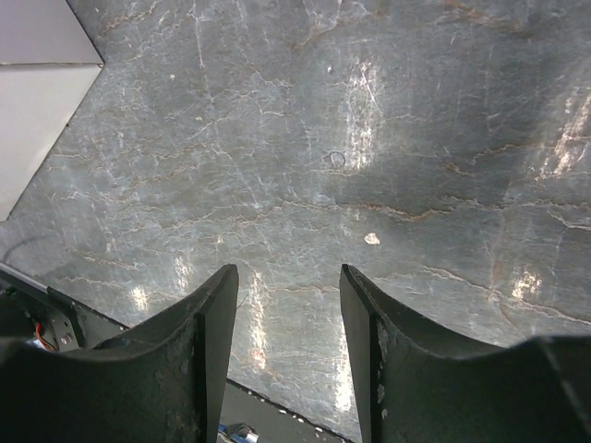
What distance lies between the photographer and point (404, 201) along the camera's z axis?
157 millimetres

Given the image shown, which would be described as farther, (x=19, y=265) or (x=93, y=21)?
(x=19, y=265)

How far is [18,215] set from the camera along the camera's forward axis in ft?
1.18

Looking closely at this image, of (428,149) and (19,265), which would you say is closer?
(428,149)

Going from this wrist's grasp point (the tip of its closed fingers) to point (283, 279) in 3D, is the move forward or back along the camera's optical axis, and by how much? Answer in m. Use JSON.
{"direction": "forward", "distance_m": 0.062}

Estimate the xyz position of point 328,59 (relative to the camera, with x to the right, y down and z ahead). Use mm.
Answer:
(14, -68, 150)

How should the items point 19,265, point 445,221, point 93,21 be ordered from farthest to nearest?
1. point 19,265
2. point 93,21
3. point 445,221

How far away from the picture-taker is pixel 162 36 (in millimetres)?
187

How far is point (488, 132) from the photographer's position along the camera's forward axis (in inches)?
5.18

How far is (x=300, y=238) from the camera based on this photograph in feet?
0.63

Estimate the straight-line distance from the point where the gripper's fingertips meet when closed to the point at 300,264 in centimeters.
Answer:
5.1

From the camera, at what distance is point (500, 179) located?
0.444 feet

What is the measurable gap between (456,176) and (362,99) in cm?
4.9

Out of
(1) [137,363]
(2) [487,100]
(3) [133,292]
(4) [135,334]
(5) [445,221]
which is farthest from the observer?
(3) [133,292]

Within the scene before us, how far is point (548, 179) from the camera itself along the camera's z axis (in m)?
0.13

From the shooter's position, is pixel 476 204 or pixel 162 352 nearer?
pixel 162 352

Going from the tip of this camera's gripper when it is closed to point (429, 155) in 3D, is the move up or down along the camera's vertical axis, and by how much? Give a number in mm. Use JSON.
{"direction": "up", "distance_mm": 48}

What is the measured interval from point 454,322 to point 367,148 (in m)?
0.09

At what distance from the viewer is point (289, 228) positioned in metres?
0.19

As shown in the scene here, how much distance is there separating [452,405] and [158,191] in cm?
22.1

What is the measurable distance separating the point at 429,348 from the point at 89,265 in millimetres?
334

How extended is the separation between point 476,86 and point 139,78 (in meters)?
0.18

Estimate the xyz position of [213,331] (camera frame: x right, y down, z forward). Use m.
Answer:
(-0.022, 0.030, 0.100)

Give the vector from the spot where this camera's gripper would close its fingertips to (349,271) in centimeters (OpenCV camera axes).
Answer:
(2.2, -0.3, -1.7)

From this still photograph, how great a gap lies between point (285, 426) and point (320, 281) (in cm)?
13.8

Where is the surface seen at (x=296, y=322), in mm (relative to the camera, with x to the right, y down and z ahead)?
(2, 61, 219)

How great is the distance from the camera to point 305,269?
0.655ft
